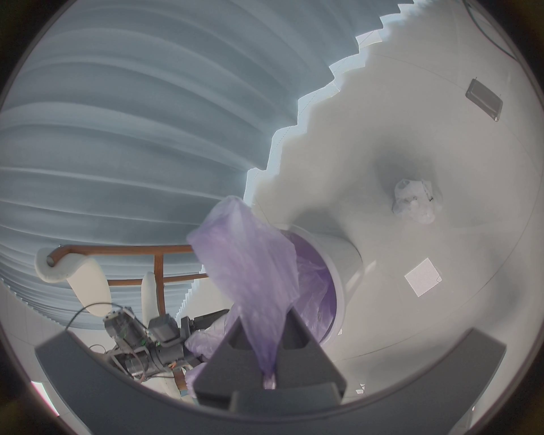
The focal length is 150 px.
Is the point at (178, 129) or the point at (332, 97) the nearer one? -> The closer one is the point at (178, 129).
Answer this for the image: the point at (372, 146) closer to the camera than the point at (220, 189)? Write 1 for yes and 0 for no. -> 1
How far away does the point at (321, 114) sit from the point where this was shot? -> 0.451 m or so.
i need the depth for the point at (287, 187) -> Around 0.544 m.
Tell me the distance from the viewpoint to the point at (297, 95). -> Roughly 0.459 m from the viewpoint.
